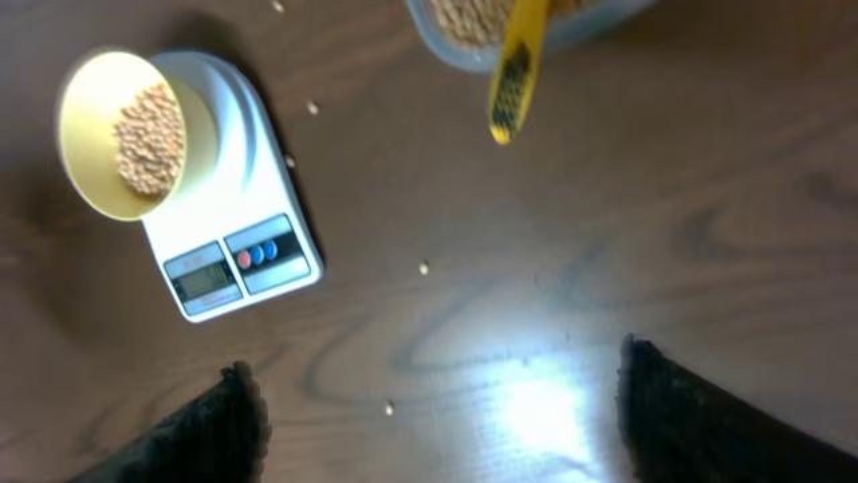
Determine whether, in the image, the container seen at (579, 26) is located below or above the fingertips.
The container seen at (579, 26) appears above the fingertips in the image.

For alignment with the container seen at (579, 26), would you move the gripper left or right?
My answer: right.

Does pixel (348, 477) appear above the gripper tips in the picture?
No.

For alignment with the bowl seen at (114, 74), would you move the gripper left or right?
My answer: left.

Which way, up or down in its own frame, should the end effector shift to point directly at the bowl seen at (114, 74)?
For pointing at the bowl seen at (114, 74), the required vertical shift in the gripper frame is up.

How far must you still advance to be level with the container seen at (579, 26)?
19.0 cm in the pointing direction.

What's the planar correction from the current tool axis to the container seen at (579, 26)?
The gripper should go 8.3 cm to the right and 7.9 cm up.

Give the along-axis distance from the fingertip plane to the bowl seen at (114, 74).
26.7 cm ahead.

